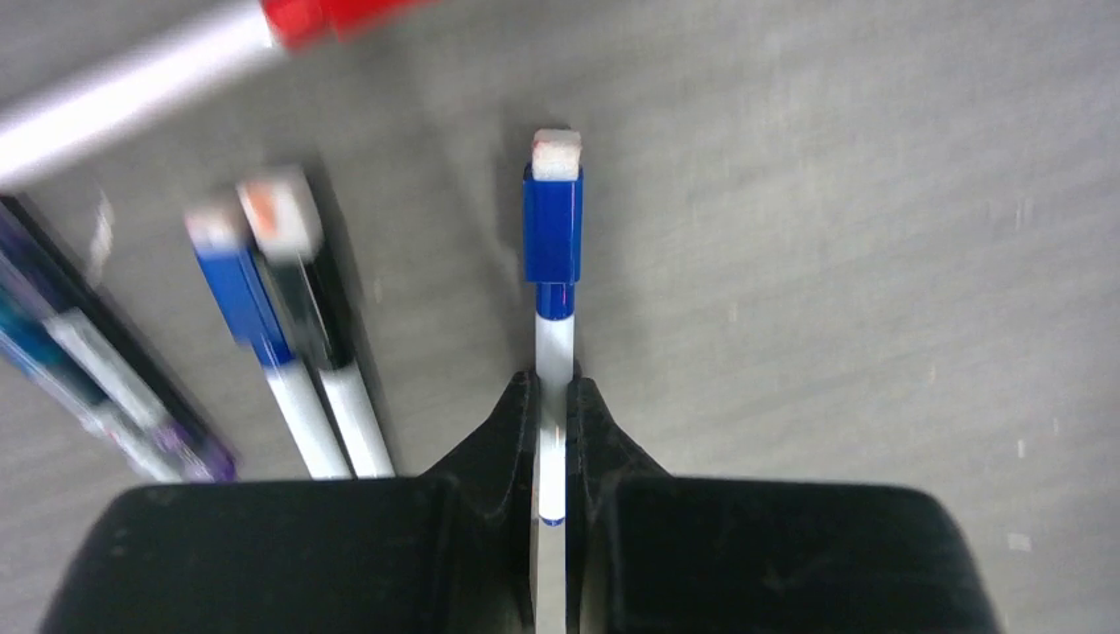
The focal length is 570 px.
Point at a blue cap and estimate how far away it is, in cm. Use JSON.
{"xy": [554, 197], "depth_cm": 11.4}
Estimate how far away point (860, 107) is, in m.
0.120
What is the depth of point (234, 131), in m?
0.115
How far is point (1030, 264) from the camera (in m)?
0.143
